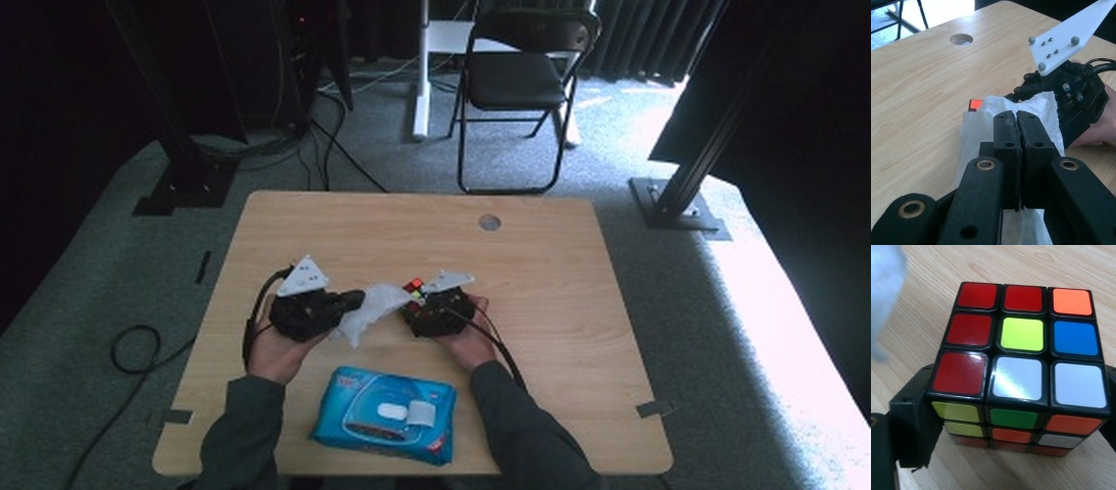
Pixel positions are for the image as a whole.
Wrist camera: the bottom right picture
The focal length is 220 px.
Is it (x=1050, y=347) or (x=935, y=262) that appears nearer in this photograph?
(x=1050, y=347)

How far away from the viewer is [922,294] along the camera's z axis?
0.583 feet

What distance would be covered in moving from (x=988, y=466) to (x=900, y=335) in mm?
105

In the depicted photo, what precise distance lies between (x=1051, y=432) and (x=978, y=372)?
3.0 cm

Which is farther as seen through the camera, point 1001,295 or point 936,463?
point 936,463

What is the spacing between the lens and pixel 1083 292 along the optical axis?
8.0cm

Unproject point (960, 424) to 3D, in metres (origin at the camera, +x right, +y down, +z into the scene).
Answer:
(-0.011, 0.019, 0.076)

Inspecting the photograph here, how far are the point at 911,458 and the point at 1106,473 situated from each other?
89mm

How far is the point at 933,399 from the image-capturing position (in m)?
0.06

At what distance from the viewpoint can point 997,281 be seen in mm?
185

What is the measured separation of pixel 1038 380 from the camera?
2.41 inches

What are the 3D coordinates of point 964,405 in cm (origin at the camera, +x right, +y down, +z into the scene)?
(-0.8, 1.1, 6.2)

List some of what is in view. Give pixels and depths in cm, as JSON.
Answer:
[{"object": "cube", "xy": [1019, 362], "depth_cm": 6.5}]

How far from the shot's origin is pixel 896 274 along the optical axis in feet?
0.64

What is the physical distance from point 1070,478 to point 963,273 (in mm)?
173

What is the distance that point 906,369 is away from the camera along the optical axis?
0.14m

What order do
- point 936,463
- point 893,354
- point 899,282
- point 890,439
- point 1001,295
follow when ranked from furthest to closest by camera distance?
point 899,282 > point 893,354 > point 936,463 > point 1001,295 > point 890,439

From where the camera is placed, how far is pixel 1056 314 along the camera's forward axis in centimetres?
7.4
